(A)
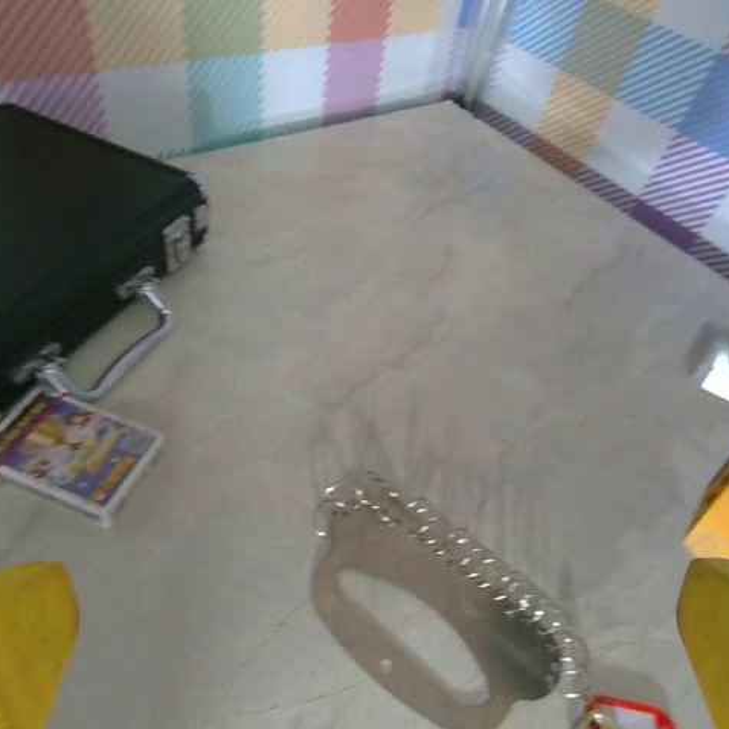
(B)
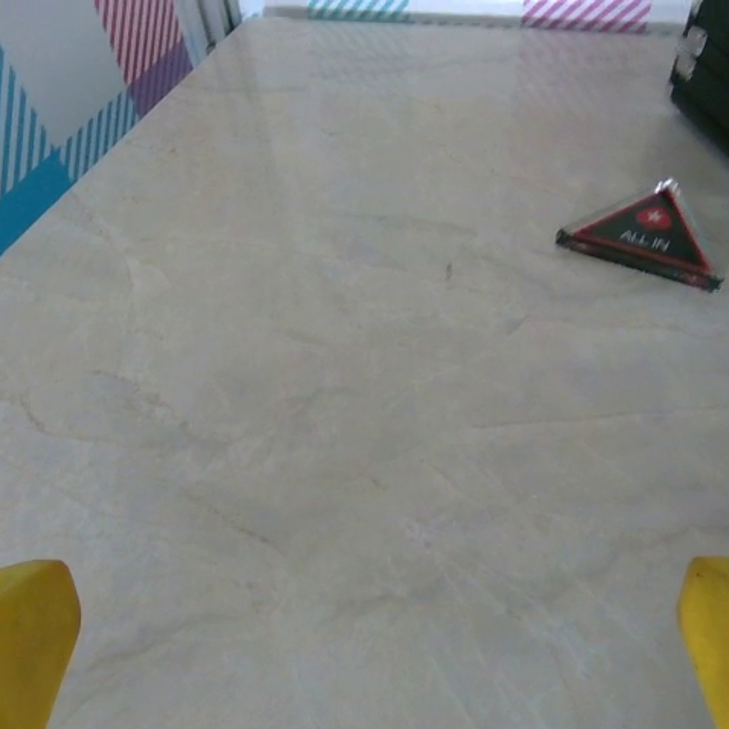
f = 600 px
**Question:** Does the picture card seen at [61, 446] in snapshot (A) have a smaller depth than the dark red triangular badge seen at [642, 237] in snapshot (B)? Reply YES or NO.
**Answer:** NO

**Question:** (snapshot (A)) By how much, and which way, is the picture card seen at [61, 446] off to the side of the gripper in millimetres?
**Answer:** 181 mm left

